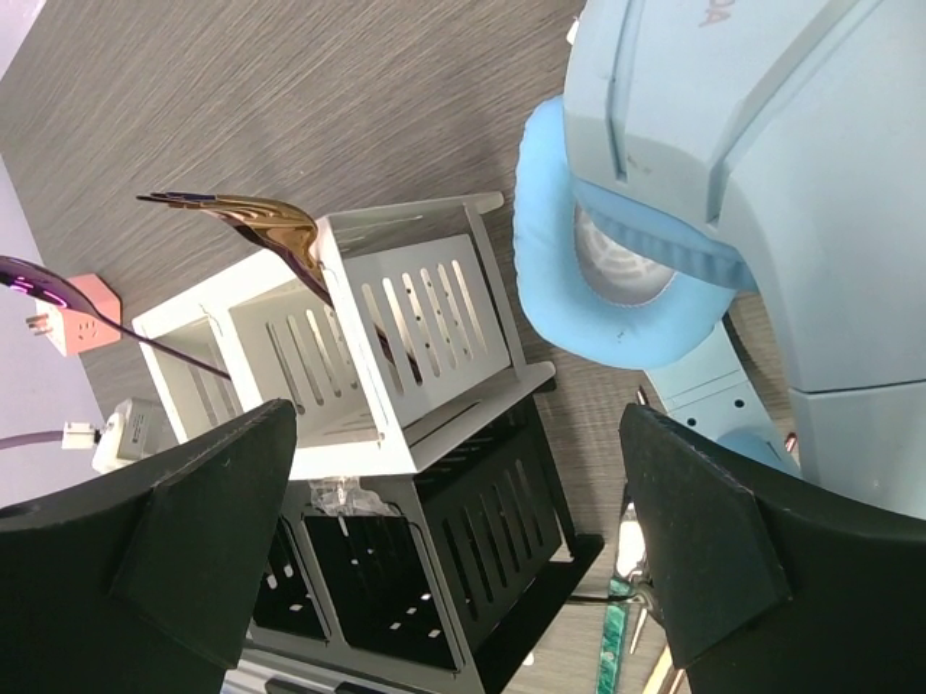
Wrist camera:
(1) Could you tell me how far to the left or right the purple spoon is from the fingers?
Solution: Left by 21.8 centimetres
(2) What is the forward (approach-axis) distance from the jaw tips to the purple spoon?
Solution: About 12.4 centimetres
